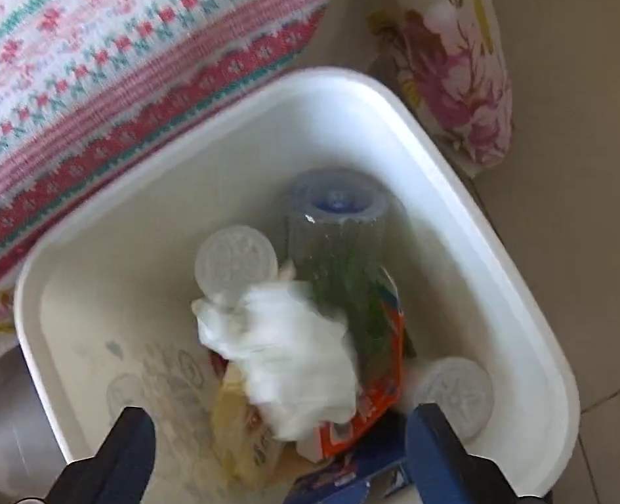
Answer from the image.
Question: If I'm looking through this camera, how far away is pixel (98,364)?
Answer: ~24.6 centimeters

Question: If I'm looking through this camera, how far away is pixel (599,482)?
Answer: ~37.7 centimeters

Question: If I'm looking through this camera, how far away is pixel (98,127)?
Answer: ~18.3 centimeters

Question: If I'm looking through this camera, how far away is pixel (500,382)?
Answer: ~24.1 centimeters

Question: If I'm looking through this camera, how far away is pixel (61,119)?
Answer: ~17.5 centimeters

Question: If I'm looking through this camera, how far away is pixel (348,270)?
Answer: ~28.3 centimeters

